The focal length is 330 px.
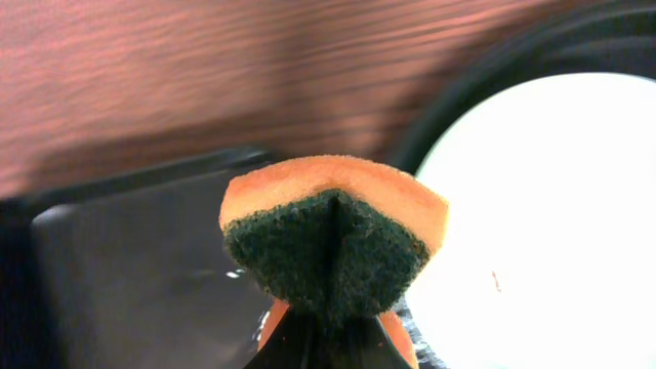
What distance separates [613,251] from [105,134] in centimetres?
32.3

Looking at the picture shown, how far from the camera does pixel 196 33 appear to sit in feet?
0.670

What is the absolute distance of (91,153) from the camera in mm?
210

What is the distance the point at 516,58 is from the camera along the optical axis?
0.195m

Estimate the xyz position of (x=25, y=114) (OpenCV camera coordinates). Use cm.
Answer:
(-19.4, -4.5, 20.9)

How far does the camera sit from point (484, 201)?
0.655 feet

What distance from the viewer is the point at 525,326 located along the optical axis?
202mm

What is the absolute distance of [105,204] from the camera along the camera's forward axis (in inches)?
8.17

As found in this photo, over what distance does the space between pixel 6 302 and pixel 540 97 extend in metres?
0.337

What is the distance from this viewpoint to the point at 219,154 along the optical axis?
0.206 meters

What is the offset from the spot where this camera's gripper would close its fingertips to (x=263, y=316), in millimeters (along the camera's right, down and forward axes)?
(-41, 48, 113)

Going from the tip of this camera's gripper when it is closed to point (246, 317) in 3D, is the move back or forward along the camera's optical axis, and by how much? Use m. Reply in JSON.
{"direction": "forward", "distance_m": 0.113}

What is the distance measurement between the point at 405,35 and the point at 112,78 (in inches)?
7.25

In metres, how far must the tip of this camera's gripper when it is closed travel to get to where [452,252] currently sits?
0.129

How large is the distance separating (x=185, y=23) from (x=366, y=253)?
0.655 ft

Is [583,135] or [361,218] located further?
[583,135]

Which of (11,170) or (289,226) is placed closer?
(289,226)

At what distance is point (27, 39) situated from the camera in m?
0.206

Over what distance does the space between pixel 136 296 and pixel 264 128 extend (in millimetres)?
134

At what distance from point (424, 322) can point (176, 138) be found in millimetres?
190

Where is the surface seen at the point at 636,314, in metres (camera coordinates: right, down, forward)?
(0.185, 0.078, 0.200)

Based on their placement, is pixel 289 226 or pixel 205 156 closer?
pixel 289 226

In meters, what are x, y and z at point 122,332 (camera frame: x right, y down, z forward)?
(-0.133, 0.094, 0.210)

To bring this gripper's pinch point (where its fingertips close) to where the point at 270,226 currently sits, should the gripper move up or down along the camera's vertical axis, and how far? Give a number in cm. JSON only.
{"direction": "up", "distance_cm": 2.5}

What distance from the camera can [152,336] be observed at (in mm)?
210
